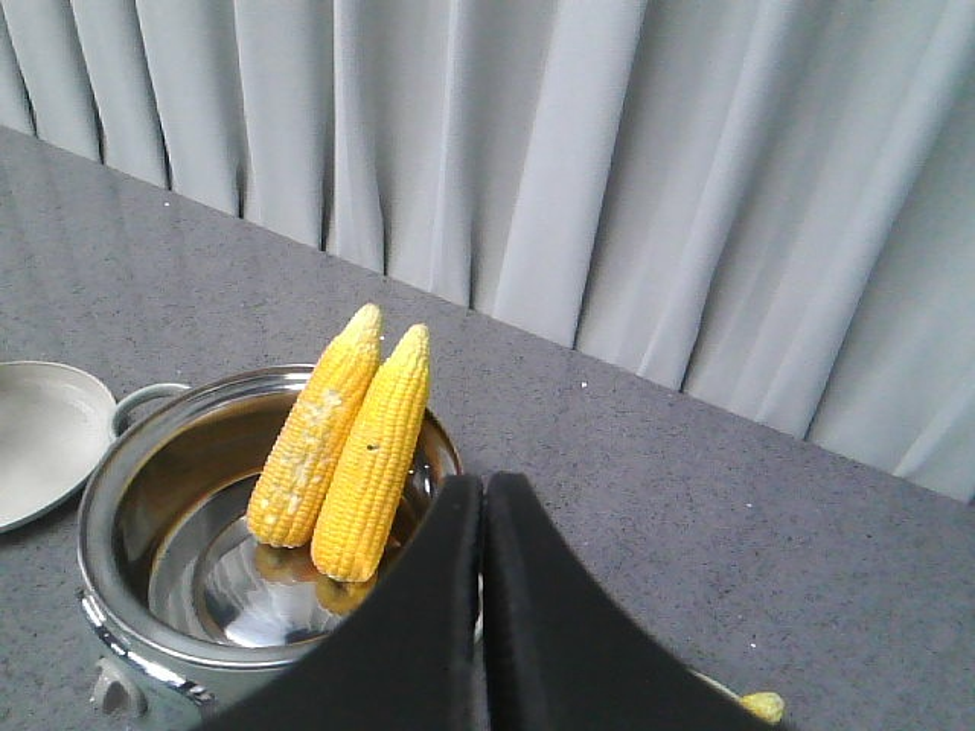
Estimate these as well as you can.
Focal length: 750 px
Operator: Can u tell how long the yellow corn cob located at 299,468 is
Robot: Approx. 177 mm.
